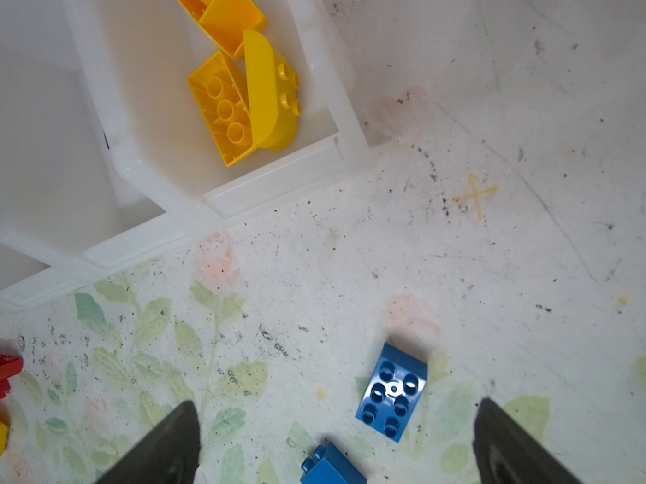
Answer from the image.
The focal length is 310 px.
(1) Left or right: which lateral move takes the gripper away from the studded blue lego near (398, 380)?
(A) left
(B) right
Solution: (A) left
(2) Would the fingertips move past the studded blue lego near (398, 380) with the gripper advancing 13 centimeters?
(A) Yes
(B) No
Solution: (A) Yes
